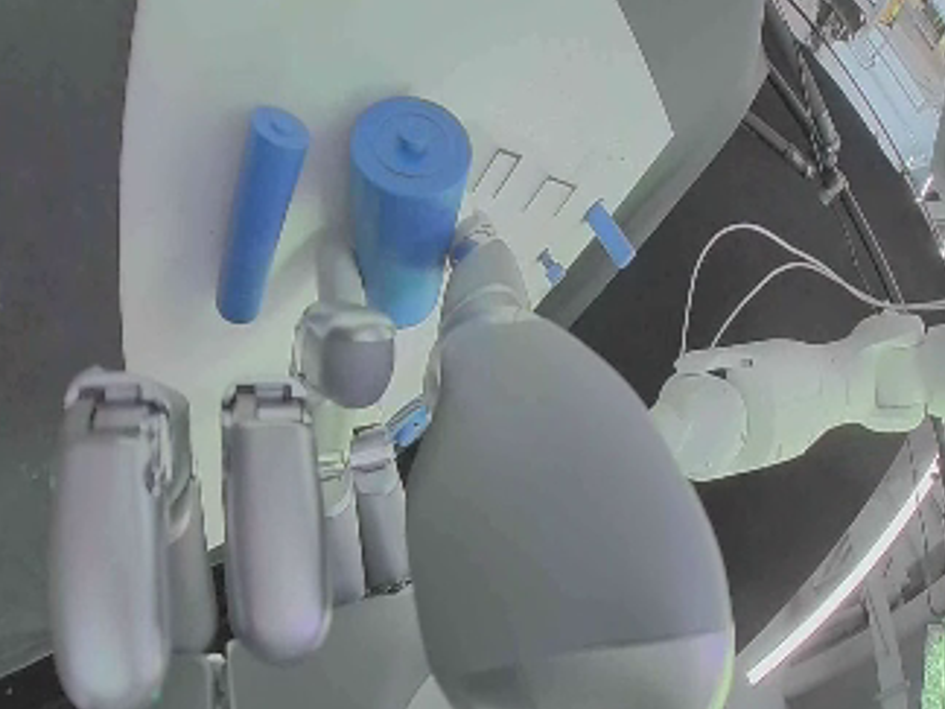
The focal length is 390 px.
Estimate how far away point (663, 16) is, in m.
0.154
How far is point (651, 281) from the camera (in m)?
0.677
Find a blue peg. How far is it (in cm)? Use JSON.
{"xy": [261, 217], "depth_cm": 8.8}
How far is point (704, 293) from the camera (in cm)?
62.3
